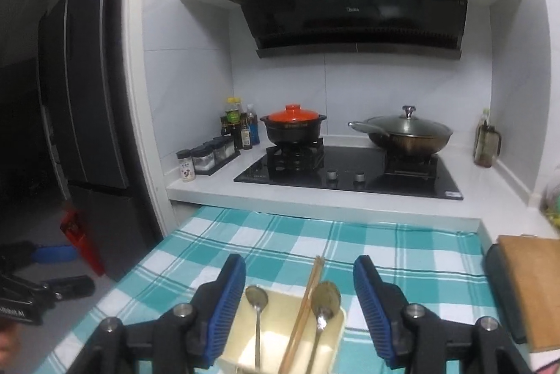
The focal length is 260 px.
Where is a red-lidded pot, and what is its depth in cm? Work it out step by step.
Position in the image: (292, 126)
Opposite edges: (266, 125), (321, 123)
Apparent size = sqrt((321 - 266)**2 + (125 - 123)**2) = 55 px
Physical size ~ 20.2 cm
Depth = focal length * physical size / apparent size = 260 * 20.2 / 55 = 95.5 cm
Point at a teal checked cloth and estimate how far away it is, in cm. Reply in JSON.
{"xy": [437, 269], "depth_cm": 51.2}
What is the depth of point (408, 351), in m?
0.063
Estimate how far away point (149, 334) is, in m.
0.068
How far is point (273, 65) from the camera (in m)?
1.143
